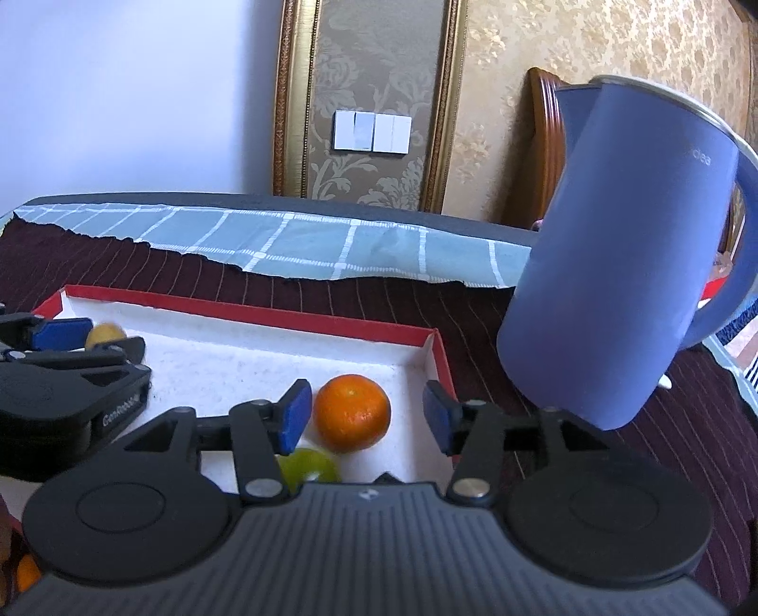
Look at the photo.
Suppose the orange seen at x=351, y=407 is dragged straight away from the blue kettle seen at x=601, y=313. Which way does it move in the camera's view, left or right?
left
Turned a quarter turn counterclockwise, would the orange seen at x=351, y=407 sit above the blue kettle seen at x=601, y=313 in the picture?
no
